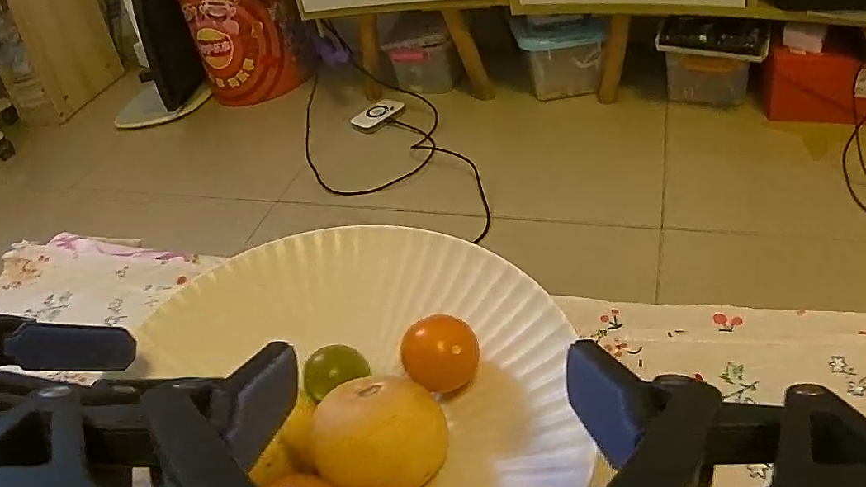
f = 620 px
In image terms, the vertical direction the green tomato near (328, 366) must move to reach the white ribbed plate near (343, 284) is up.
camera-frame move from the green tomato near (328, 366) to the orange fruit near (438, 351): 0.045 metres right, 0.011 metres up and 0.019 metres back
